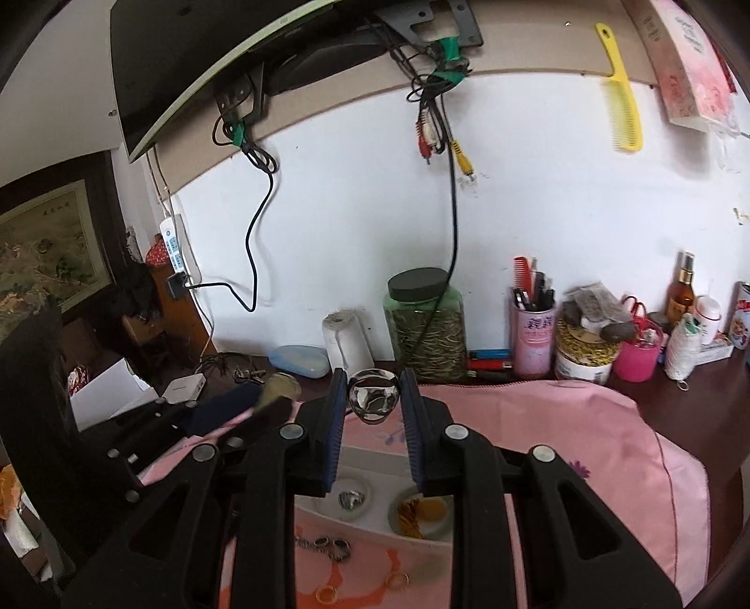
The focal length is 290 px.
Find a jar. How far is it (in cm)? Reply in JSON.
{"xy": [438, 360], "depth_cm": 38.5}
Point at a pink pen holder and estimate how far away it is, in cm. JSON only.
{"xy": [535, 328], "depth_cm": 34.1}
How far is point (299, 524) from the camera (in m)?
0.249
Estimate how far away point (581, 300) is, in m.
0.316
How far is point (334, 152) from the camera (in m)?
0.384
